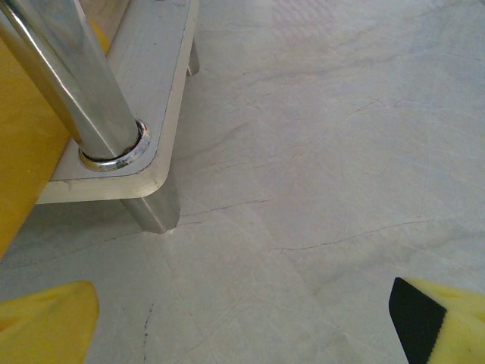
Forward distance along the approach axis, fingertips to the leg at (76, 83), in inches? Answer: 1.3
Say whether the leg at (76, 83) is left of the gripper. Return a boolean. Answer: true
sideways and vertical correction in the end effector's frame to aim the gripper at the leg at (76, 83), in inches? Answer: left: 2.2 and up: 2.3
